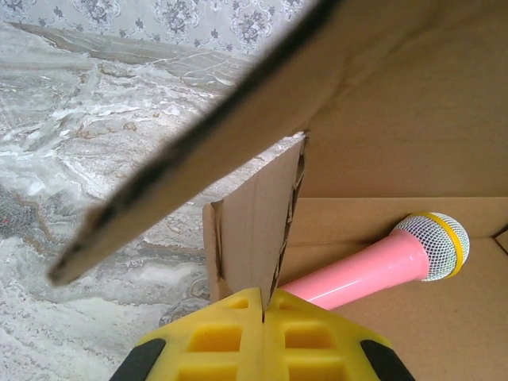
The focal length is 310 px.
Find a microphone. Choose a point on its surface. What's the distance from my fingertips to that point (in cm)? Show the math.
Where the fingertips would meet: pixel (262, 308), depth: about 9.3 cm
Microphone: pixel (425, 249), depth: about 20.8 cm
Ahead = object depth - fingertip depth = 20.8 - 9.3 = 11.5 cm
Right of the fingertips: about 11.2 cm
Down from the fingertips: about 0.4 cm
Total distance = sqrt(ahead^2 + right^2 + down^2) = sqrt(11.5^2 + 11.2^2 + 0.4^2) = 16.1 cm
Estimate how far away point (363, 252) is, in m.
0.216
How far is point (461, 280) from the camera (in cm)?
24.3
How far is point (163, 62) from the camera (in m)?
0.437
